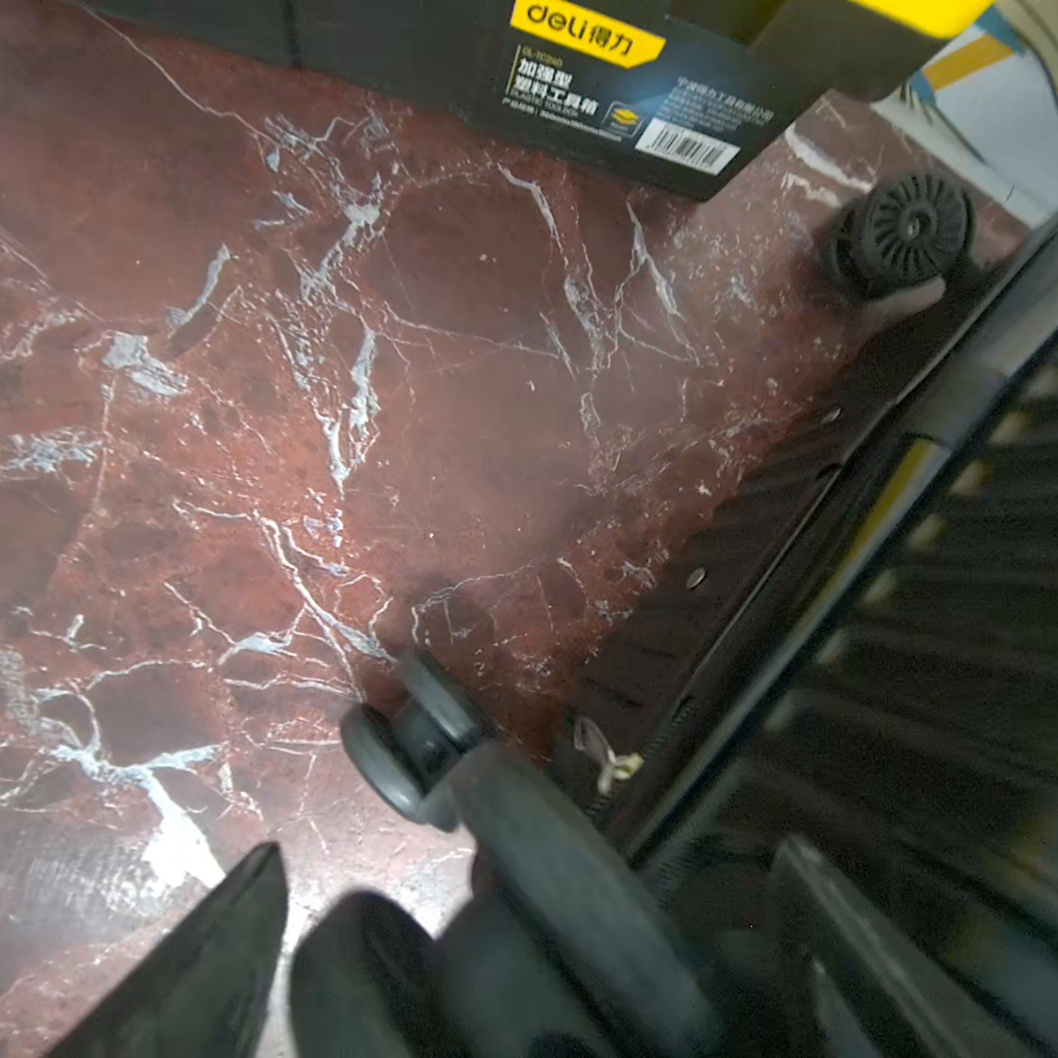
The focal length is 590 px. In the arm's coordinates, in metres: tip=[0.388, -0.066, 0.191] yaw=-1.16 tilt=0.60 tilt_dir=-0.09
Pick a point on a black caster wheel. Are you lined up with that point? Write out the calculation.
Black caster wheel: pixel (897, 240)
Going straight down, the gripper lands at: (412, 677)
Error right in the picture ≈ 0.237 m
Error up in the picture ≈ 0.196 m
Picture right, in the arm's axes = (cos(yaw), sin(yaw)) = (cos(-1.16), sin(-1.16)) = (0.399, -0.917)
Picture up, in the arm's axes = (-sin(yaw), cos(yaw)) = (0.917, 0.399)
Move = error right × picture right + error up × picture up = 0.237 × (0.399, -0.917) + 0.196 × (0.917, 0.399) = (0.274, -0.139) m
Goal = tip + move = (0.388, -0.066) + (0.274, -0.139) = (0.662, -0.205) m
Distance to move = √(0.274² + (-0.139)²) = 0.307 m
Lined up (within 0.02 m)? 0.307 ≥ 0.02, so no
